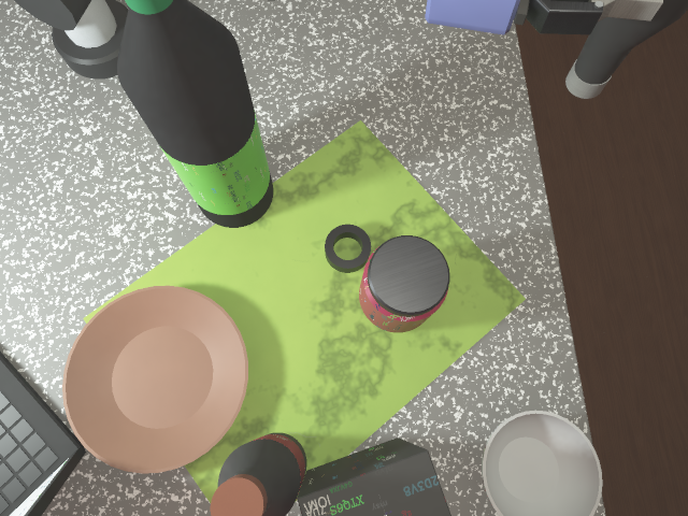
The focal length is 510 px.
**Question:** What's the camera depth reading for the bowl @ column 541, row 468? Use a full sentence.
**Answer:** The scene depth at the bowl @ column 541, row 468 is 515 mm.

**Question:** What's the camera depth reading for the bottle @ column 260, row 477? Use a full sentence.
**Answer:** The scene depth at the bottle @ column 260, row 477 is 321 mm.

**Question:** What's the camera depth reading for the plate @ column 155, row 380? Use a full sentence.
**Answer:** The scene depth at the plate @ column 155, row 380 is 527 mm.

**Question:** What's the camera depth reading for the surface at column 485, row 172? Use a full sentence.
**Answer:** The scene depth at the surface at column 485, row 172 is 610 mm.

